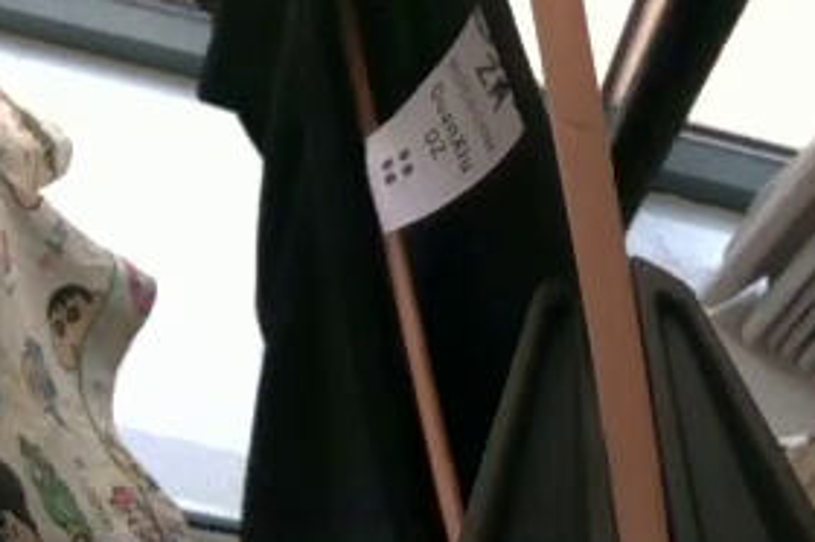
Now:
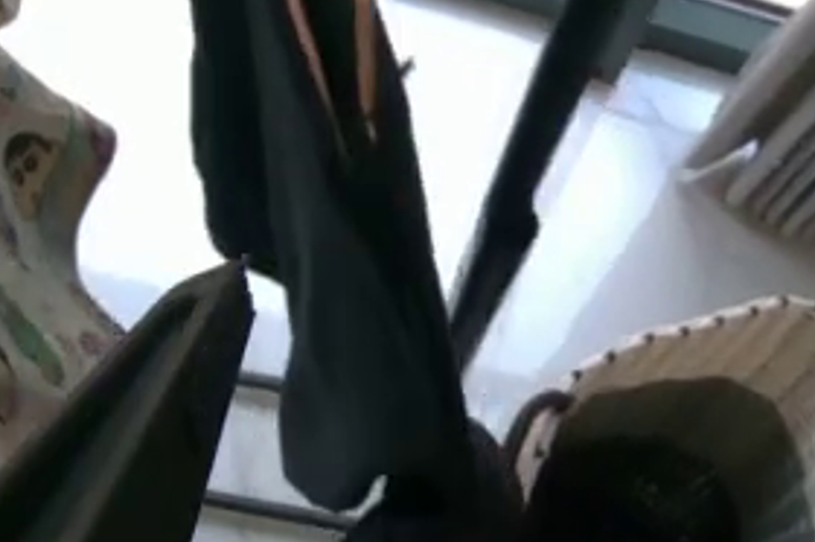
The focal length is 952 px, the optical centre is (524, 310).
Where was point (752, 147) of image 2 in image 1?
[764, 283]
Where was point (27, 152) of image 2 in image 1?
[70, 304]
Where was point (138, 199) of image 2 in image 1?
[157, 353]
